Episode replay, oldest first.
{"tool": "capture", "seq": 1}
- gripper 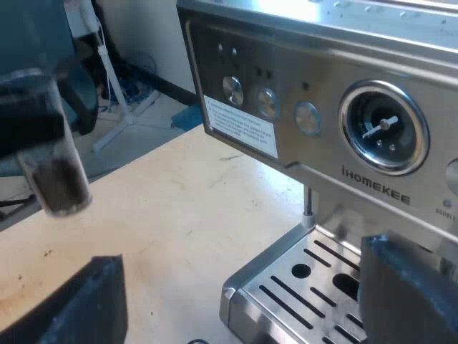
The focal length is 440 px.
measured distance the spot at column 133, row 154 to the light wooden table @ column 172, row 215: 1.50 meters
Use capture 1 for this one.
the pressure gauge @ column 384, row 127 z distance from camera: 0.20 meters
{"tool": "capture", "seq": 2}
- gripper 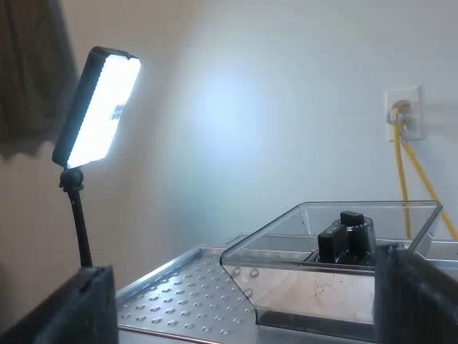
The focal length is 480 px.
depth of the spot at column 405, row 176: 1.11 meters
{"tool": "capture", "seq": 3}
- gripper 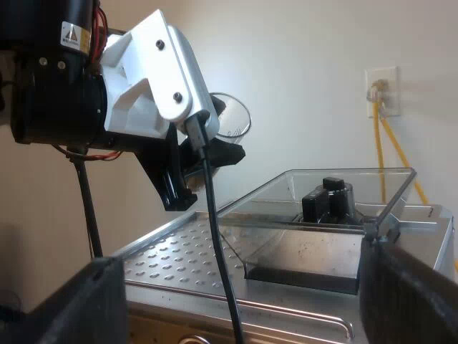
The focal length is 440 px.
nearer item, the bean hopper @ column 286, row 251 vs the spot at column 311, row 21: The bean hopper @ column 286, row 251
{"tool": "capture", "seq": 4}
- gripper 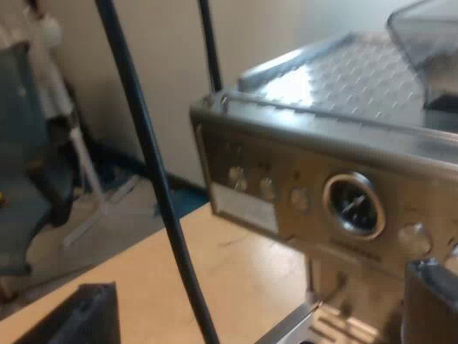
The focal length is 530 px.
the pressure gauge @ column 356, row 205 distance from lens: 0.31 meters
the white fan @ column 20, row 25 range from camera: 1.87 meters
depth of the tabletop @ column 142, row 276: 0.77 meters
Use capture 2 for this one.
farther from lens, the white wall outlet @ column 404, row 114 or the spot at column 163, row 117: The spot at column 163, row 117
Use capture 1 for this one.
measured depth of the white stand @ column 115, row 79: 2.10 meters
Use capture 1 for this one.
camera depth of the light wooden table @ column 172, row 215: 0.61 meters
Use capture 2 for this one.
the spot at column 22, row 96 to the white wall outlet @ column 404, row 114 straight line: 1.21 meters
